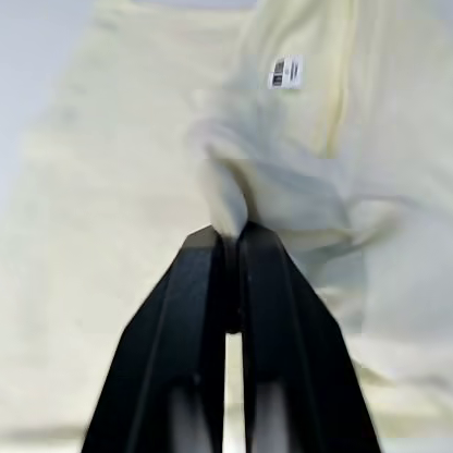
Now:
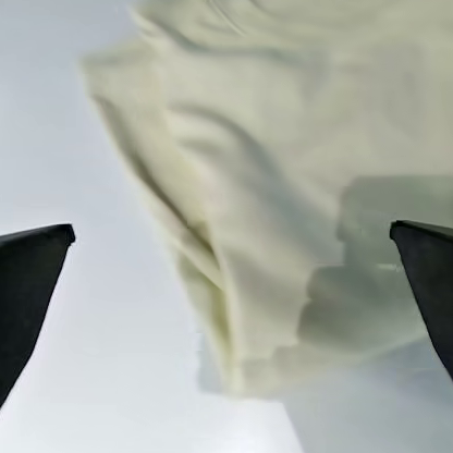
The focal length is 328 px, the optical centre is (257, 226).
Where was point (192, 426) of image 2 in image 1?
out of view
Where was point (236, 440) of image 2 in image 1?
out of view
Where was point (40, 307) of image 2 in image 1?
on the gripper
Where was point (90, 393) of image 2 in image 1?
out of view
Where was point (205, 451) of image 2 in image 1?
out of view
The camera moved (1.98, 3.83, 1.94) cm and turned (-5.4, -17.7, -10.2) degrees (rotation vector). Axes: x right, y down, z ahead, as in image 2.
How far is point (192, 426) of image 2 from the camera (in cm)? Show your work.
Match in image 1: out of view, so can't triangulate
Depth by eye: about 13.6 cm
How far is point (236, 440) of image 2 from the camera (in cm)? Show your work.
Match in image 1: out of view, so can't triangulate
Depth by eye: about 13.1 cm
